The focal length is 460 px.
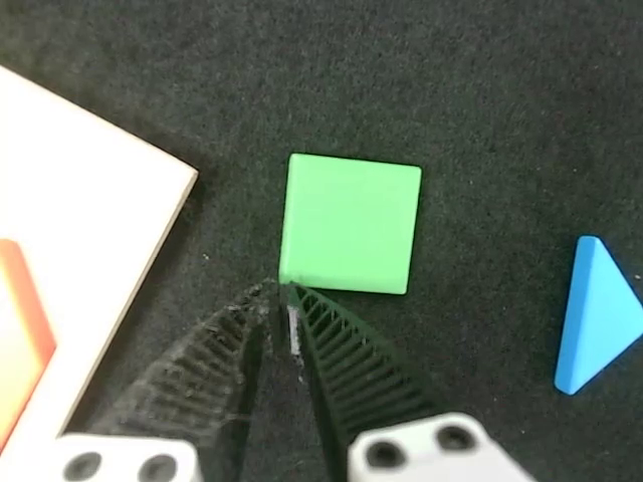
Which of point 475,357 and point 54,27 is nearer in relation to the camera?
point 54,27

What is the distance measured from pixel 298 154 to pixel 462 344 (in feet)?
0.255

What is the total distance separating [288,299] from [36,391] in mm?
76

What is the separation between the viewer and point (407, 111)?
0.430 ft

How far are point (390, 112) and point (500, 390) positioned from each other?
93 mm

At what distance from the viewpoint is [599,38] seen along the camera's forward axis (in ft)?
0.440

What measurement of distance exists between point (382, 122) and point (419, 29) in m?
0.027

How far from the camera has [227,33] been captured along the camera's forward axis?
12.3 cm

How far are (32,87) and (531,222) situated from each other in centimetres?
14.5

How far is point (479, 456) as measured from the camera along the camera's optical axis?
0.235 feet

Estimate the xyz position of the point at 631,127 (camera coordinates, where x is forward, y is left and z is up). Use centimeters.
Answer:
(13.9, -9.6, 3.3)

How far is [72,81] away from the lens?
0.398ft

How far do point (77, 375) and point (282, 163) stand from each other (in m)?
0.083

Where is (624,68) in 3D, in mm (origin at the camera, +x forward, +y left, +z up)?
(136, -92, 49)

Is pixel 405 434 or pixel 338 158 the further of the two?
pixel 338 158

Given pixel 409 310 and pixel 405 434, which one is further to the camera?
pixel 409 310

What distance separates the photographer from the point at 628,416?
0.152 meters

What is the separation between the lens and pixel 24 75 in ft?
0.393

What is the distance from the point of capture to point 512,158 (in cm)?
13.6

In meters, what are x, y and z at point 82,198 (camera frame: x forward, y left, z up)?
(0.123, 0.063, 0.010)

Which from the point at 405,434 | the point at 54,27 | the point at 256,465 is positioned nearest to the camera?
the point at 405,434

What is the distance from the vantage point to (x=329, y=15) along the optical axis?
4.93 inches

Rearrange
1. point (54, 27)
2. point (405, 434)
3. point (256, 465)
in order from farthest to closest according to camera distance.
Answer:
point (256, 465), point (54, 27), point (405, 434)
